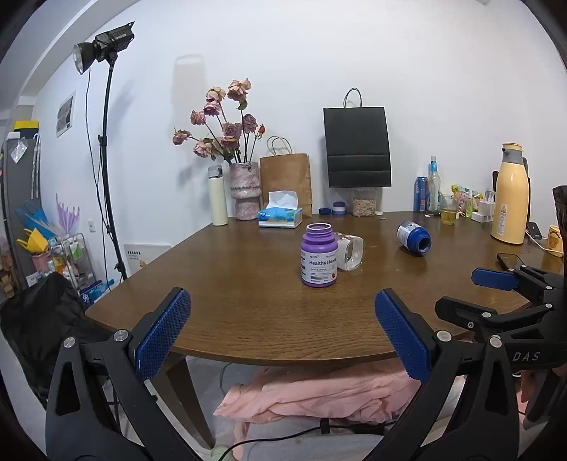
The purple bottle at (319, 255) or the cup at (351, 254), which one's closer? -> purple bottle
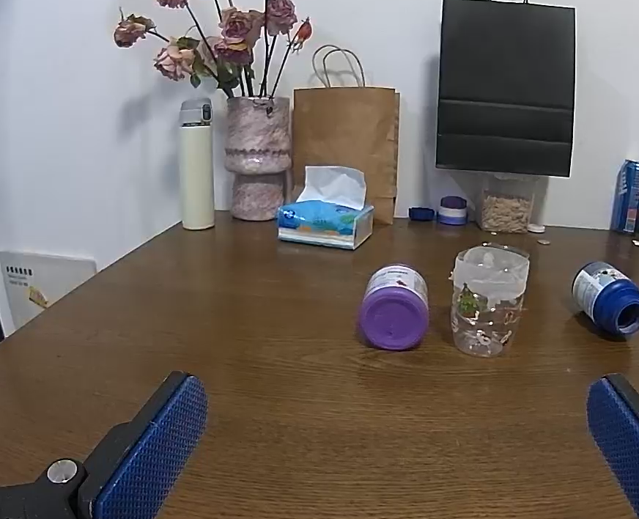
Point (34, 366) or the tissue box at (327, 222), which one's closer? -> point (34, 366)
